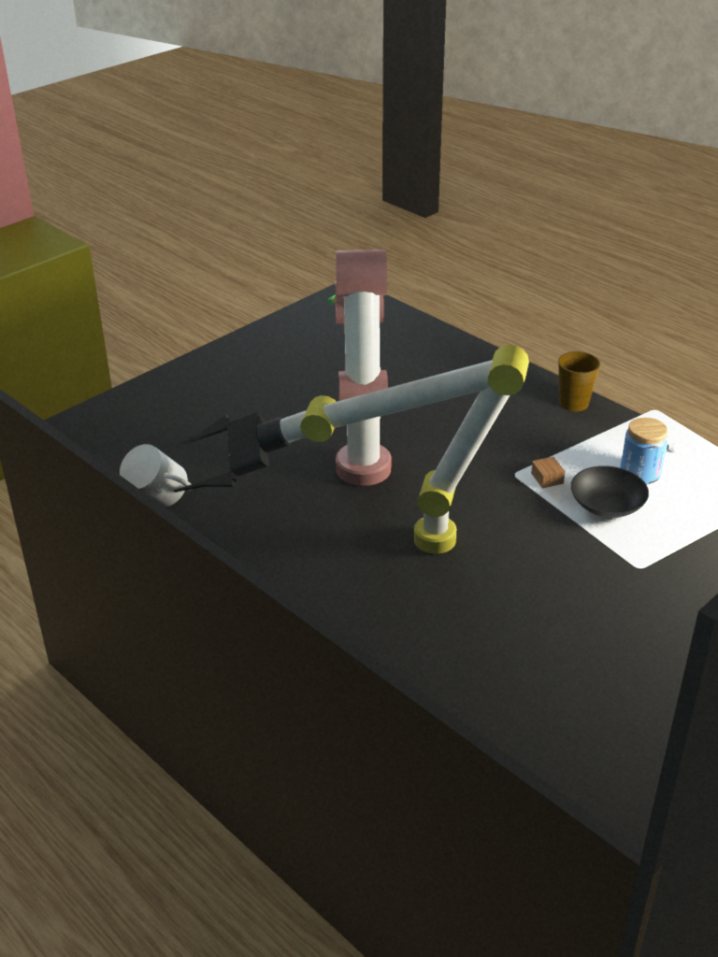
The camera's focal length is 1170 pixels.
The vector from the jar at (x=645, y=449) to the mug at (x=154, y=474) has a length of 0.92 metres.
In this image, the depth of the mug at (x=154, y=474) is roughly 2.14 metres.
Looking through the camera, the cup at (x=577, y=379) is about 2.42 metres away.
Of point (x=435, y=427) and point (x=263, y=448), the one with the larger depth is point (x=435, y=427).
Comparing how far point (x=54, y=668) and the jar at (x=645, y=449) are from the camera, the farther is point (x=54, y=668).
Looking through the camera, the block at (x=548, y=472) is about 2.26 metres away.
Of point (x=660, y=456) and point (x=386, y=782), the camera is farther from point (x=660, y=456).
